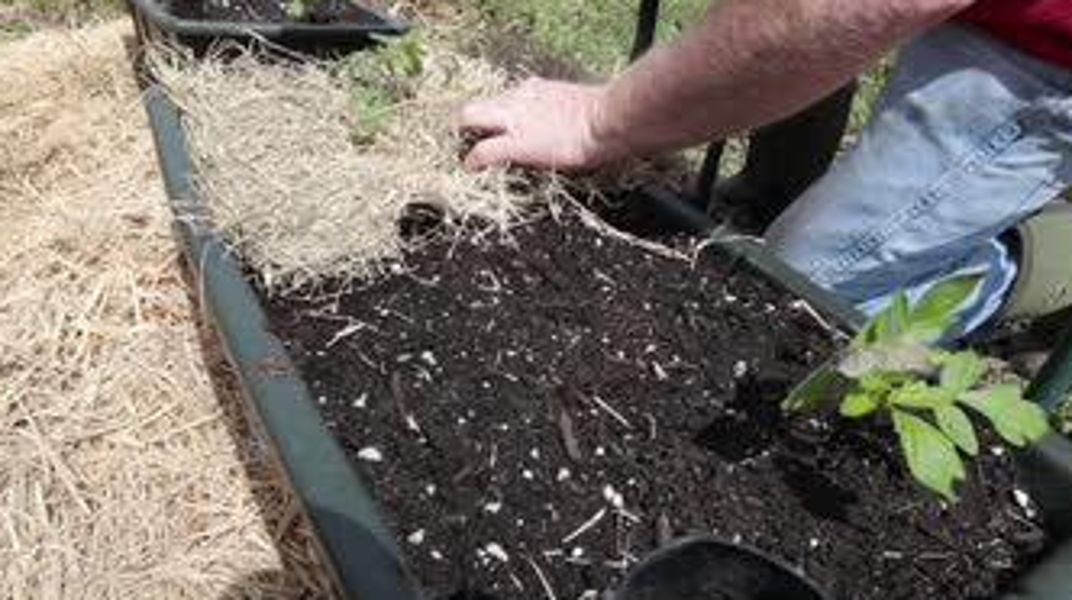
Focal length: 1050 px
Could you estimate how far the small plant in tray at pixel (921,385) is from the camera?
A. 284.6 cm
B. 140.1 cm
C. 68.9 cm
C

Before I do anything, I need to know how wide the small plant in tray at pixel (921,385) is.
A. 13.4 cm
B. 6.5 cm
A

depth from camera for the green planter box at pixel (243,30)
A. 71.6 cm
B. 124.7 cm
B

